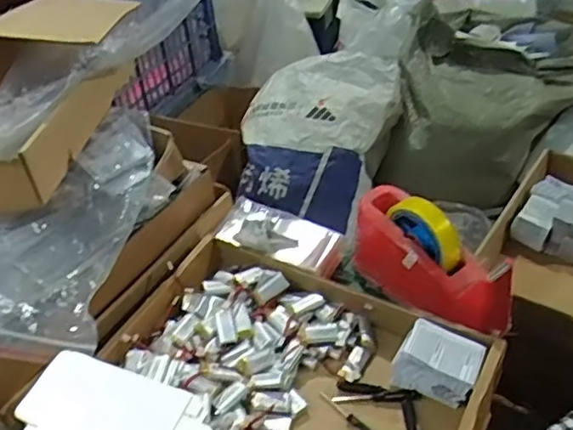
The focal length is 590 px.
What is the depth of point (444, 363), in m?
0.59
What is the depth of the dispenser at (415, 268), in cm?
67.3
